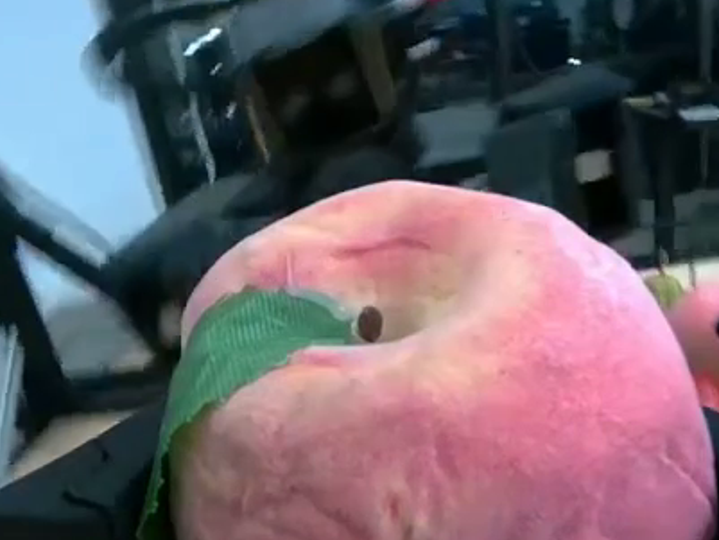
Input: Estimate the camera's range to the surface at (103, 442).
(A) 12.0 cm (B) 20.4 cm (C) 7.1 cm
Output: (C) 7.1 cm
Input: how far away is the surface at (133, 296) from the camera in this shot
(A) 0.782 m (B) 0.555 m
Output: (B) 0.555 m
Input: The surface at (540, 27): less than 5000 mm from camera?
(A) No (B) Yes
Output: (B) Yes
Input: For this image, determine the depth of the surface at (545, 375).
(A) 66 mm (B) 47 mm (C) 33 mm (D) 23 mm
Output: (A) 66 mm
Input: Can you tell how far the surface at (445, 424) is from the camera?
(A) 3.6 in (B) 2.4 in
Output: (B) 2.4 in
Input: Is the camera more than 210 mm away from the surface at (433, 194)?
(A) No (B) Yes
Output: (A) No
